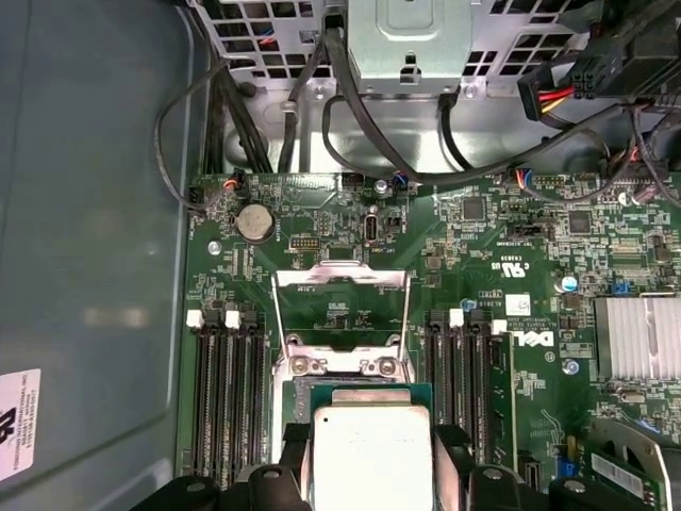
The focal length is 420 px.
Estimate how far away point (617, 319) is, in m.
0.217
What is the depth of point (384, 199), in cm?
23.9
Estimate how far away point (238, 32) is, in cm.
21.6
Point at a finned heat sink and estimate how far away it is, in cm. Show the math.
Location: (636, 335)
Endpoints: (638, 297), (638, 379)
Apparent size = 379 - 297 = 82 px
Actual size: about 4.2 cm
Distance = focal length * actual size / apparent size = 420 * 4.2 / 82 = 21.5 cm
